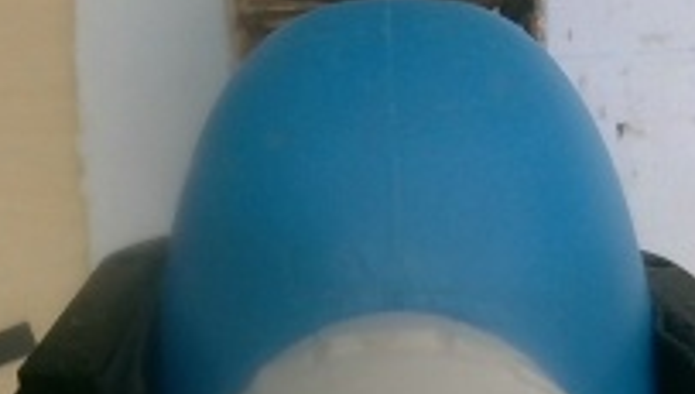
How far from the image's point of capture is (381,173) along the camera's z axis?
0.079m

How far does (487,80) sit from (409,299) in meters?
0.029

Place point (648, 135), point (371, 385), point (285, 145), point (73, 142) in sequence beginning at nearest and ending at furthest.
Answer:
point (371, 385)
point (285, 145)
point (648, 135)
point (73, 142)

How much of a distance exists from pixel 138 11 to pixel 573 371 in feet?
1.320

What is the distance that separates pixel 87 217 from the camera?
445 millimetres

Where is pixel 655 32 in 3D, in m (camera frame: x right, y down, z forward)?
(0.164, -0.087, 0.412)

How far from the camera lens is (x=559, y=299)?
79mm

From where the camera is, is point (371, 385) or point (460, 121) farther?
point (460, 121)

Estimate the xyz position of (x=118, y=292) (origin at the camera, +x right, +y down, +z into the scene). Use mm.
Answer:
(-28, 12, 90)

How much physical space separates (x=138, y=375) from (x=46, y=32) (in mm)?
415

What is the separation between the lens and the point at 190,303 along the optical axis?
8.3 cm

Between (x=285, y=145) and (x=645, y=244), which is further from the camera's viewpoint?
(x=645, y=244)

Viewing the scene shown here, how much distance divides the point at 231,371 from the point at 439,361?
24 millimetres

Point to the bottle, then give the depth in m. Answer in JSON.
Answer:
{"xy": [405, 173], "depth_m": 0.079}

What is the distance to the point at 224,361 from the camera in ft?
0.254

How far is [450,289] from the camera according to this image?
0.074 meters

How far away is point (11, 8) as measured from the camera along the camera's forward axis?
44.8 cm

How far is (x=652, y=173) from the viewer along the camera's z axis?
0.413 m
